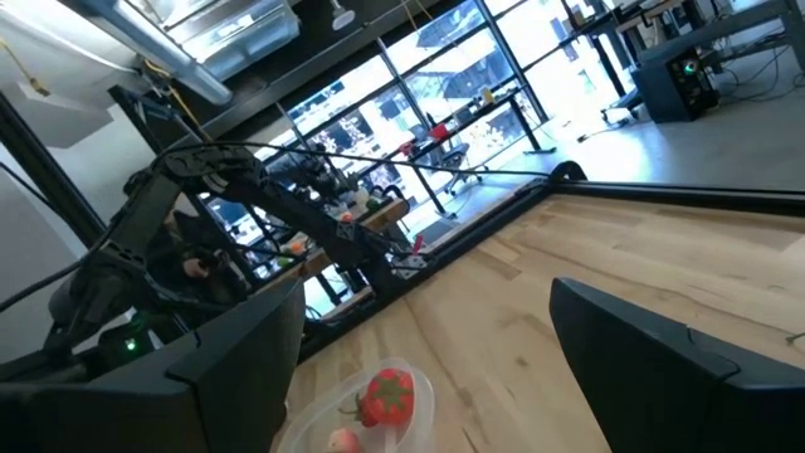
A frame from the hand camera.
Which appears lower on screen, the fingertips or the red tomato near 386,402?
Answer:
the red tomato near 386,402
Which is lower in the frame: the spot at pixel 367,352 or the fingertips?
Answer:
the spot at pixel 367,352
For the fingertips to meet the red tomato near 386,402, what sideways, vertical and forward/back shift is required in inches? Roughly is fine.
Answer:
left: 1, then down: 10, then forward: 9
